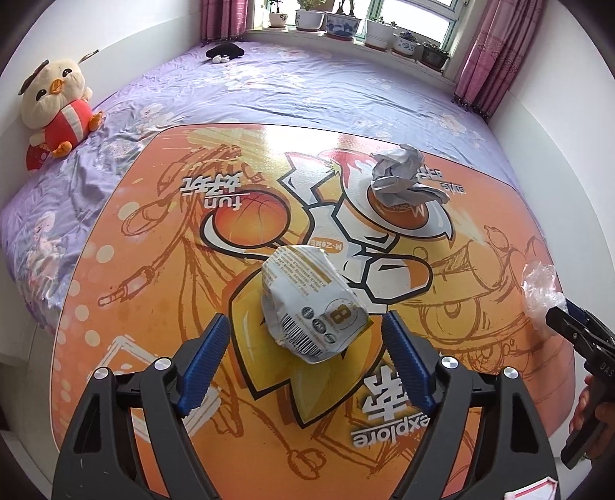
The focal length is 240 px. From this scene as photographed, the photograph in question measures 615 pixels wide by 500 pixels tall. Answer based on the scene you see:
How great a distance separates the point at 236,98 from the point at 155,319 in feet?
2.966

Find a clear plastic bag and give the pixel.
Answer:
(540,285)

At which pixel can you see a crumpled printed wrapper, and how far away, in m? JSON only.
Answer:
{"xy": [308, 308], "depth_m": 0.113}

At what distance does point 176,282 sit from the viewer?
0.140m

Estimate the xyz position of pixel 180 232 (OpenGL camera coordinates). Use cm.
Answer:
(-9.5, 1.6, -16.0)

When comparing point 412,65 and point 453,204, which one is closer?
point 453,204

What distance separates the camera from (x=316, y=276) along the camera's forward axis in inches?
4.74

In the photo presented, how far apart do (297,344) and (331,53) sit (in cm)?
170.8

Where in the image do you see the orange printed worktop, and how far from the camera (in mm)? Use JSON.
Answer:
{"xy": [162, 246], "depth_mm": 151}

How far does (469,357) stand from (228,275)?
18.5cm

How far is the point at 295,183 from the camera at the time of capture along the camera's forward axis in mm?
199

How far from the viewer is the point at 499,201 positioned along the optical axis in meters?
0.247

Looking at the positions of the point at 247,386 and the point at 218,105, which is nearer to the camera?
the point at 247,386

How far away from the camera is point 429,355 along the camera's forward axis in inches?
3.01

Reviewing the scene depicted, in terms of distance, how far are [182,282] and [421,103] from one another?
1372mm

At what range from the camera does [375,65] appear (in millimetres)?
1124

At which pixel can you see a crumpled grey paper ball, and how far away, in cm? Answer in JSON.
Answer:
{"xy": [404, 177], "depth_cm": 17.2}

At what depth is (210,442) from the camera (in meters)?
0.093

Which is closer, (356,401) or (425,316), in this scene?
(356,401)

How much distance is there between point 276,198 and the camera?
187 mm

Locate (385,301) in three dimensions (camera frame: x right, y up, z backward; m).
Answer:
(0.053, -0.032, -0.152)
